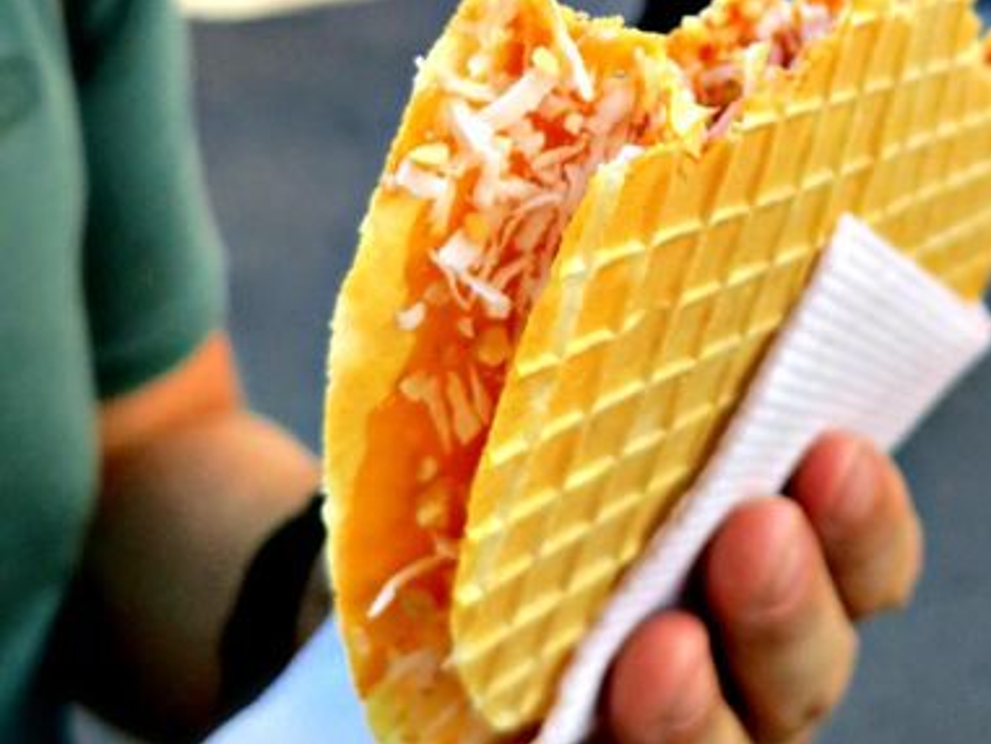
Estimate the distance between the camera and the green t-shirt sleeve seen at (126, 50).
Estimated at 67.7 cm.
Please report the distance between the lens and the black wristband seen at (269, 610).
That's 61.7 cm.
